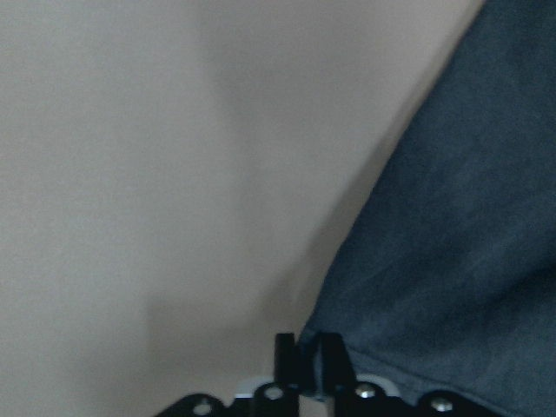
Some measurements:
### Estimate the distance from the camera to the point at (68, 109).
5.8 inches

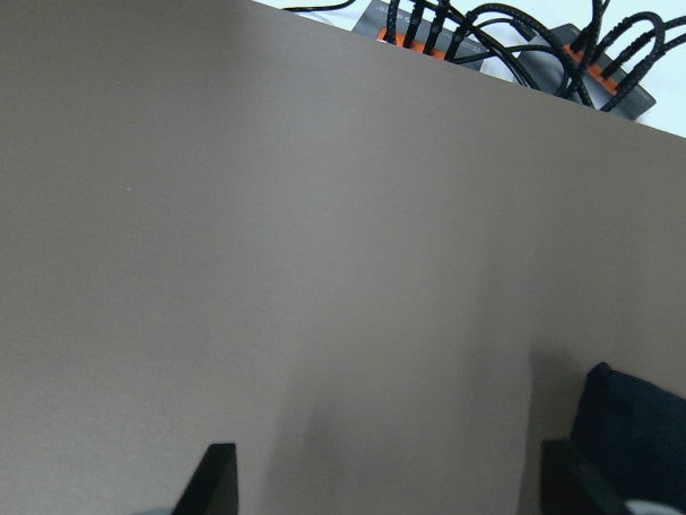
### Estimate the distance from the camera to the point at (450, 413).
8.7 inches

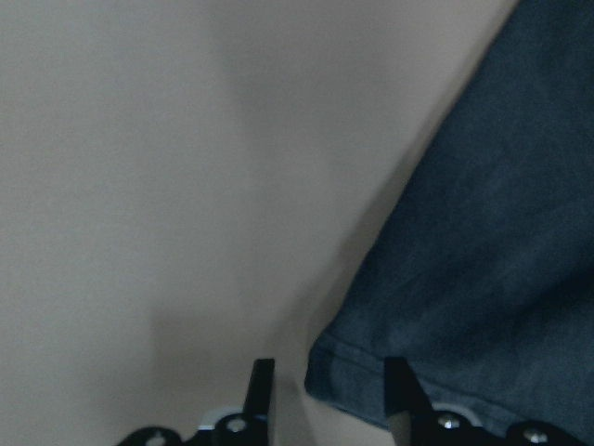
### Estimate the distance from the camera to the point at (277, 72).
6.6 inches

